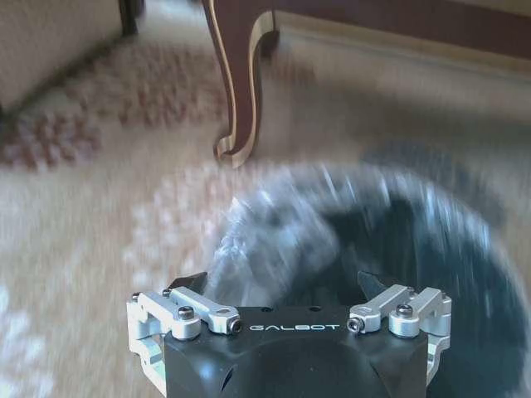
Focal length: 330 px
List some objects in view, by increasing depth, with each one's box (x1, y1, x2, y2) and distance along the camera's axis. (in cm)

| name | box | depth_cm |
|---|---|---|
| brown wooden table | [203, 0, 531, 167] | 56.1 |
| beige sofa | [0, 0, 130, 112] | 74.3 |

